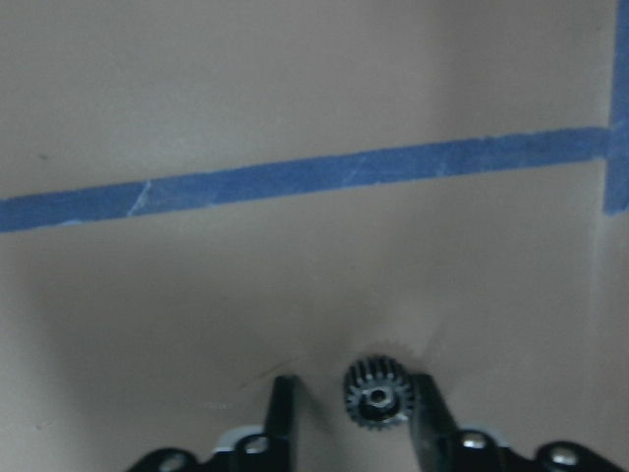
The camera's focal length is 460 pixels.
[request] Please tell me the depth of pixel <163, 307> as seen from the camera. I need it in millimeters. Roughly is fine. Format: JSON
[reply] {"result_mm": 143}
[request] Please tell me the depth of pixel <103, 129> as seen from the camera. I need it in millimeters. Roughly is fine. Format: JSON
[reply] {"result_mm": 127}
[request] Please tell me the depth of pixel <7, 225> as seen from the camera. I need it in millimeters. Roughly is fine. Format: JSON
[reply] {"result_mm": 135}
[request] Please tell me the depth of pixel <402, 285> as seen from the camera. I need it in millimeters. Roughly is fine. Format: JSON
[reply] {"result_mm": 142}
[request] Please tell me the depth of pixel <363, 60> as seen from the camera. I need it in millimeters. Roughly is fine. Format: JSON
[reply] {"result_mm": 122}
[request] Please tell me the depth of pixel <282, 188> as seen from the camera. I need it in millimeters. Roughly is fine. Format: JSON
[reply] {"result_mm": 132}
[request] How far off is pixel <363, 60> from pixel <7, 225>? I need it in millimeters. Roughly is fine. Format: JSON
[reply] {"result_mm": 114}
